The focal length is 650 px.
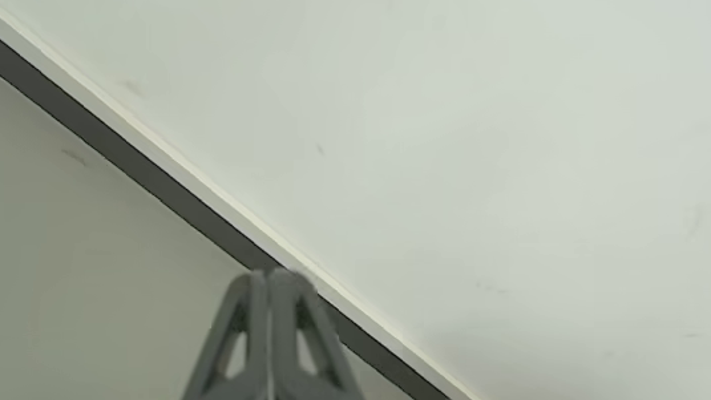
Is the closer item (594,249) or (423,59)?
(423,59)

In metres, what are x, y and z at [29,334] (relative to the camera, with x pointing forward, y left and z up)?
(0.549, 0.295, -0.122)

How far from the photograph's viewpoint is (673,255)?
0.800 metres

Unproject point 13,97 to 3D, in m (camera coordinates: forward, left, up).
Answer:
(0.691, 0.384, 0.118)

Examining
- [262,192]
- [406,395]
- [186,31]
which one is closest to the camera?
[186,31]

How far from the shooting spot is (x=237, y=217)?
786mm

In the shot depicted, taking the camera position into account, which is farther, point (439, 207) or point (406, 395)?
point (406, 395)

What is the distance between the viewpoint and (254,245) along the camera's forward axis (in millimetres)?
813

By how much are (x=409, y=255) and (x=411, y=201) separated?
0.272ft

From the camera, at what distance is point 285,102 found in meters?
0.709

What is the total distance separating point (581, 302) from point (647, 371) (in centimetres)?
16.3

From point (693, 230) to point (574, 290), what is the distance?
0.144 m

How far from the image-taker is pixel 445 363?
92.9 cm

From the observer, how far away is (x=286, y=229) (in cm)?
80.5

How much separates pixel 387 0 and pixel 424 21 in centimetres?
4.2

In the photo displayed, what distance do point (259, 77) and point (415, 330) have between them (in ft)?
1.347

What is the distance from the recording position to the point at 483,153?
73.5 cm

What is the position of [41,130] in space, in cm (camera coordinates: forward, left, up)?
(69.7, 35.3, 8.0)

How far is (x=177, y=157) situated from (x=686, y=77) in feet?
1.745

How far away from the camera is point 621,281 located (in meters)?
0.825

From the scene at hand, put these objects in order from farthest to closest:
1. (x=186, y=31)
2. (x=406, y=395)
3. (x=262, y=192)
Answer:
1. (x=406, y=395)
2. (x=262, y=192)
3. (x=186, y=31)

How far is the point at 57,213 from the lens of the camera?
2.138ft

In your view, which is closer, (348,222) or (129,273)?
(129,273)
